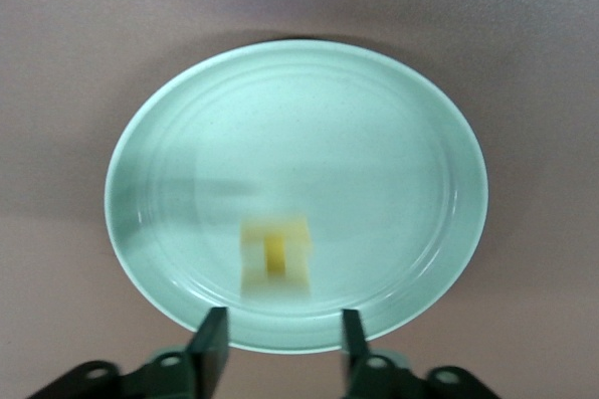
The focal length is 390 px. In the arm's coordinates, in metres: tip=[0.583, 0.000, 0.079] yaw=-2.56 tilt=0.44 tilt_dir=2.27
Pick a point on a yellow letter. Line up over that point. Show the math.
Yellow letter: at (274, 256)
Going straight down, the gripper lands at: (283, 231)
Error right in the picture: about -0.006 m
Error up in the picture: about -0.020 m
Picture right, in the arm's axes = (cos(yaw), sin(yaw)) = (cos(-2.56), sin(-2.56)) = (-0.836, -0.549)
Picture up, in the arm's axes = (-sin(yaw), cos(yaw)) = (0.549, -0.836)
Move = error right * picture right + error up * picture up = -0.006 * (-0.836, -0.549) + (-0.020) * (0.549, -0.836) = (-0.006, 0.020) m
Target = tip + move = (0.583, 0.000) + (-0.006, 0.020) = (0.577, 0.020) m
Distance to move = sqrt((-0.006)^2 + 0.020^2) = 0.021 m
Lined up before moving (within 0.02 m)? 0.021 >= 0.02, so no
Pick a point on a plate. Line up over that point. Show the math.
Plate: at (316, 149)
Going straight down, the gripper lands at: (283, 231)
Error right in the picture: about 0.021 m
Error up in the picture: about 0.052 m
Picture right, in the arm's axes = (cos(yaw), sin(yaw)) = (cos(-2.56), sin(-2.56)) = (-0.836, -0.549)
Picture up, in the arm's axes = (-sin(yaw), cos(yaw)) = (0.549, -0.836)
Move = error right * picture right + error up * picture up = 0.021 * (-0.836, -0.549) + 0.052 * (0.549, -0.836) = (0.011, -0.055) m
Target = tip + move = (0.583, 0.000) + (0.011, -0.055) = (0.594, -0.055) m
Distance to move = sqrt(0.011^2 + (-0.055)^2) = 0.056 m
Lined up before moving (within 0.02 m)? 0.056 >= 0.02, so no
